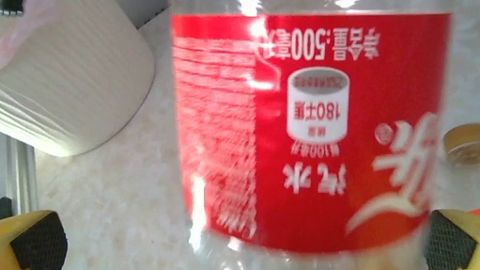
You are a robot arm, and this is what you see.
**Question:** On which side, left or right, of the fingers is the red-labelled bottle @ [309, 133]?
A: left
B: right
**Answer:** B: right

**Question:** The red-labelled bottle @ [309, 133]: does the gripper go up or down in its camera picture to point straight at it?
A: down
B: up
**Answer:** B: up

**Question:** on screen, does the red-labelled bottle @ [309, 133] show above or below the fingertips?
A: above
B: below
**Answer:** A: above

